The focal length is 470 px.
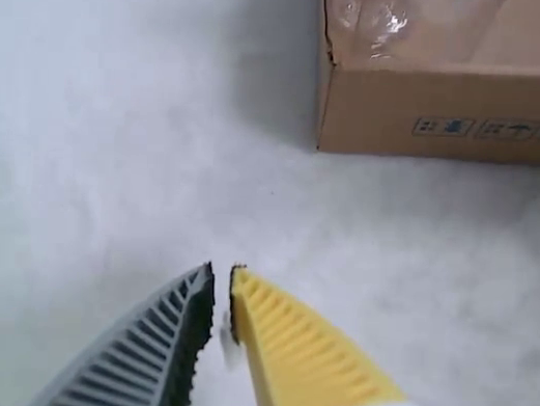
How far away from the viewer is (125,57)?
20.1 cm

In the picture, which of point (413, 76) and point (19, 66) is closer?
point (413, 76)

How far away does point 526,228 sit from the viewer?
0.168 m

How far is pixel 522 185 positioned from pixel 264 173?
0.094 m

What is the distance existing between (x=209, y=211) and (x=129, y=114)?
0.182ft

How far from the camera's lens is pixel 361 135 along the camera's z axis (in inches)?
6.74

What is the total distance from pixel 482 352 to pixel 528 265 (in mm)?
34

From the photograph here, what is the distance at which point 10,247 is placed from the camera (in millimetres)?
171

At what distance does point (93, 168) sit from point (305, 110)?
8.7 centimetres

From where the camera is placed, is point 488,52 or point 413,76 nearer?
point 413,76

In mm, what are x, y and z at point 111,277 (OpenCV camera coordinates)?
(-57, 27, 166)

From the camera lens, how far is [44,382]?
0.505 feet

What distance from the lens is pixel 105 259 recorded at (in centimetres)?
16.8

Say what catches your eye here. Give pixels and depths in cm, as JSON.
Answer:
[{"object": "box", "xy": [444, 112], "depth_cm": 15.7}]

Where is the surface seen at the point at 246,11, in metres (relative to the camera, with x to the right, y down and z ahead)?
(-0.011, -0.086, 0.209)

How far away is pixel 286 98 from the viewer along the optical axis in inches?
7.51

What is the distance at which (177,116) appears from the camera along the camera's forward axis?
0.620ft
